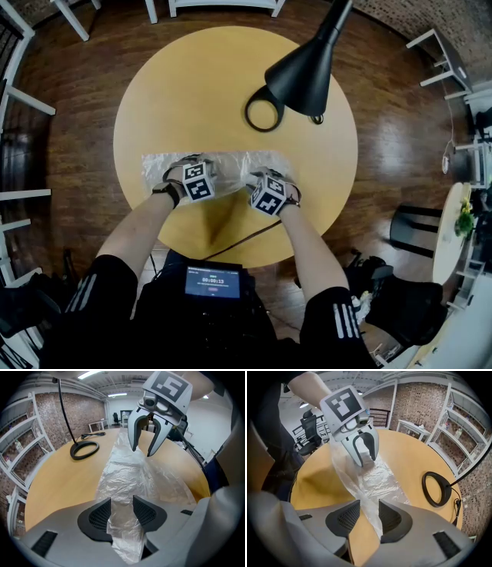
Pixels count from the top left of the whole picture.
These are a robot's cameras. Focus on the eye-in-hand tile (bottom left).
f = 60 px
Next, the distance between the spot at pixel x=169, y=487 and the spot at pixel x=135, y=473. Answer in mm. 98 mm
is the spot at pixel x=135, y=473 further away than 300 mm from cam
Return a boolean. false
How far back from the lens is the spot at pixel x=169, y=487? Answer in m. 0.118 m
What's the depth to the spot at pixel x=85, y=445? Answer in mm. 280 mm
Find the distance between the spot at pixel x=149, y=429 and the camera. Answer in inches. 135.1 in
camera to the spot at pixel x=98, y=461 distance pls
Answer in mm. 189 mm
